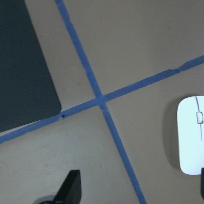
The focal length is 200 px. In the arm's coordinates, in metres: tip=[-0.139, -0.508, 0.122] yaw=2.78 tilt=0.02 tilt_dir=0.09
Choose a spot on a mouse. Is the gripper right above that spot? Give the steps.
Mouse: at (199, 134)
Going straight down, the gripper lands at: (135, 134)
Error right in the picture ≈ 0.084 m
Error up in the picture ≈ 0.005 m
Picture right, in the arm's axes = (cos(yaw), sin(yaw)) = (cos(2.78), sin(2.78)) = (-0.935, 0.354)
Picture up, in the arm's axes = (-sin(yaw), cos(yaw)) = (-0.354, -0.935)
Move = error right × picture right + error up × picture up = 0.084 × (-0.935, 0.354) + 0.005 × (-0.354, -0.935) = (-0.080, 0.025) m
Goal = tip + move = (-0.139, -0.508) + (-0.080, 0.025) = (-0.219, -0.483) m
Distance to move = √((-0.080)² + 0.025²) = 0.084 m
Lined up (within 0.02 m)? 0.084 ≥ 0.02, so no
